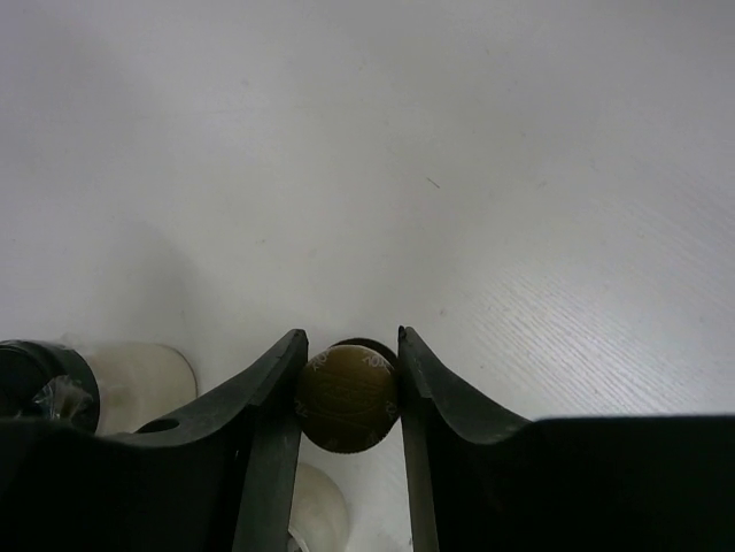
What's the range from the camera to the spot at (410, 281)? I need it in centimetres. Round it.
28 centimetres
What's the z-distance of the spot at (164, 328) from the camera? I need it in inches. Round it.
11 inches
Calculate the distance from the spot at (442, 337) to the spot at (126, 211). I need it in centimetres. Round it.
22 centimetres
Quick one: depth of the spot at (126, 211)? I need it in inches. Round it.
12 inches
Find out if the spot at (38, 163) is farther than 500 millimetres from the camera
No
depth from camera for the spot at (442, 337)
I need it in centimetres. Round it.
27 centimetres
